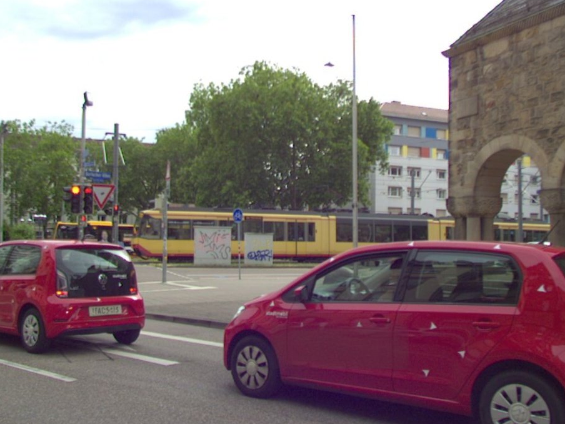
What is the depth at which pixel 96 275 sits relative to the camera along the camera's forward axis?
317 inches

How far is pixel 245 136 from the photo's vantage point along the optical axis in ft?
231

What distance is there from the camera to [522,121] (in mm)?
15924

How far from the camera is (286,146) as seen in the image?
66.6m

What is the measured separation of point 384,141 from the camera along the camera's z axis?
244ft

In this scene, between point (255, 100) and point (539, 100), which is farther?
point (255, 100)

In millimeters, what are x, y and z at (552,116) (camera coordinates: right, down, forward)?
(6340, -2185, 15138)

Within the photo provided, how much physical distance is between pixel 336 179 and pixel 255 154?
8.54 m

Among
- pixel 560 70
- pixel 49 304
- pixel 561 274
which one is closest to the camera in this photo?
pixel 561 274

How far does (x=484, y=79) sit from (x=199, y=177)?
49430mm

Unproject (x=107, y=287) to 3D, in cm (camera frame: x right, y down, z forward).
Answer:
(-232, 97, 812)

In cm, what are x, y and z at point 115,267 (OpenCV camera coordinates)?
(-225, 72, 827)

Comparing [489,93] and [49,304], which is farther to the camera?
[489,93]

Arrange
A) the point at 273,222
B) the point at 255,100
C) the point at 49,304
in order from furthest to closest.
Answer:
the point at 255,100 > the point at 273,222 > the point at 49,304

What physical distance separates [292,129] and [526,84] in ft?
149

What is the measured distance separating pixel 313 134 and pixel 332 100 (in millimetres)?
4422

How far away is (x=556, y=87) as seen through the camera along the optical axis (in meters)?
15.2

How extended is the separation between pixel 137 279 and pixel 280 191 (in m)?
65.9

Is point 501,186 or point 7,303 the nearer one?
point 7,303

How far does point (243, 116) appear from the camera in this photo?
6064cm

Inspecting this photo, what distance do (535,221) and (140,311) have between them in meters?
50.6

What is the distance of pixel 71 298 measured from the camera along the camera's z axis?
7701mm

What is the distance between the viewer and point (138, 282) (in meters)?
8.73
